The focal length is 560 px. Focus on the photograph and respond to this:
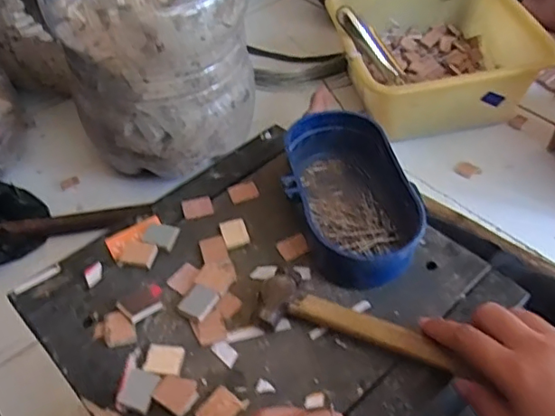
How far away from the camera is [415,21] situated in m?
0.914

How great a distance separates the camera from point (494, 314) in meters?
0.338

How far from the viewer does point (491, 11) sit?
2.781 ft

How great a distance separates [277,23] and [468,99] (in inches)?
16.26

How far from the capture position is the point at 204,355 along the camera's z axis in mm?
380

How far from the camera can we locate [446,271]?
416 mm

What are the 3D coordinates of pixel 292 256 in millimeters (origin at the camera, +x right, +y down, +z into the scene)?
(12, 38, 432)

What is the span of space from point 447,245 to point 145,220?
0.246 m

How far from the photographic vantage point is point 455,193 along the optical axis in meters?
0.745

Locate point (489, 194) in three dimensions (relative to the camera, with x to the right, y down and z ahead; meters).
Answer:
(0.283, -0.017, 0.742)

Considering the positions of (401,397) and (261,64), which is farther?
(261,64)

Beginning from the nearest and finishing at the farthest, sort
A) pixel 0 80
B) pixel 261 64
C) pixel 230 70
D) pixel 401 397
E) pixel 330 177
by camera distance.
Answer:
pixel 401 397
pixel 330 177
pixel 230 70
pixel 0 80
pixel 261 64

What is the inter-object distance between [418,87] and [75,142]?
51.4 cm

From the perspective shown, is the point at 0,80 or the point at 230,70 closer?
the point at 230,70

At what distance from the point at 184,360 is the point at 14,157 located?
21.76 inches

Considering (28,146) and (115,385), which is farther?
(28,146)

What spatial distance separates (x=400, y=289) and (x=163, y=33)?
39.7cm

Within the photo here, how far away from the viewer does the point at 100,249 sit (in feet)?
1.459

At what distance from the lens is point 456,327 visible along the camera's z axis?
0.339 meters

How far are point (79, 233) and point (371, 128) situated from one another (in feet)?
1.426

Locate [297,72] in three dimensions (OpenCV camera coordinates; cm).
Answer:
(3.5, -23.2, 95.6)

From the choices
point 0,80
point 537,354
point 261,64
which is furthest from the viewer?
point 261,64

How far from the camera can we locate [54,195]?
0.776m
